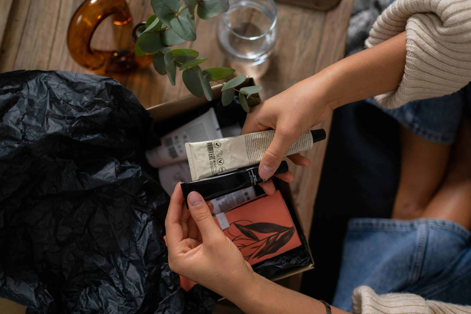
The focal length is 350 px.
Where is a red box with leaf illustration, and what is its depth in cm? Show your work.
Location: (262, 229)
Edge pixels: (219, 226), (295, 230)
Span in pixels = sqrt((295 - 219)^2 + (230 - 226)^2) = 76 px
Actual span: about 9.0 cm
Distance from the camera = focal length * actual span / span in pixels = 350 * 9.0 / 76 = 41.4 cm
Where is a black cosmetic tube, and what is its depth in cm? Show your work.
Location: (227, 182)
Edge pixels: (183, 193), (287, 167)
Span in pixels = sqrt((287 - 183)^2 + (193 - 167)^2) = 107 px
Actual span: about 11.7 cm
Distance from the camera = focal length * actual span / span in pixels = 350 * 11.7 / 107 = 38.3 cm
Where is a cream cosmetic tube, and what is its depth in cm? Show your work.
Location: (239, 151)
Edge pixels: (188, 162), (325, 134)
Span in pixels = sqrt((325 - 188)^2 + (162 - 134)^2) = 140 px
Actual span: about 15.2 cm
Distance from the camera = focal length * actual span / span in pixels = 350 * 15.2 / 140 = 38.0 cm
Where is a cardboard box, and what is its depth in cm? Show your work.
Location: (281, 185)
Edge pixels: (181, 98), (313, 267)
Span in pixels = sqrt((313 - 181)^2 + (267 - 98)^2) = 214 px
Actual span: about 26.2 cm
Distance from the camera = focal length * actual span / span in pixels = 350 * 26.2 / 214 = 42.9 cm
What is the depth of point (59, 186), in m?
0.409
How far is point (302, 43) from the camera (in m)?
0.502
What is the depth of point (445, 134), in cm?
53.4
